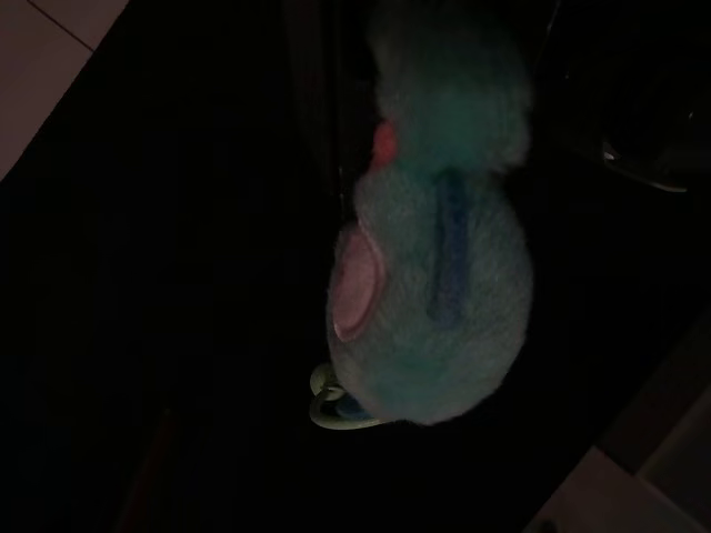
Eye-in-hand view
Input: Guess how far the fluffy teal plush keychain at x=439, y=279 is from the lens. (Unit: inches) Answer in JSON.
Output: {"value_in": 2.5}
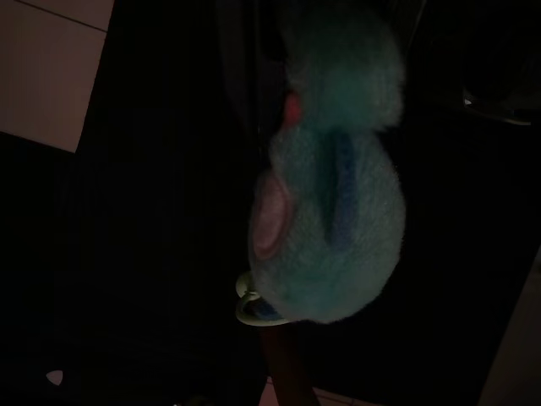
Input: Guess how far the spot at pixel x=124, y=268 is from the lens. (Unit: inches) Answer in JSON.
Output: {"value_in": 28.6}
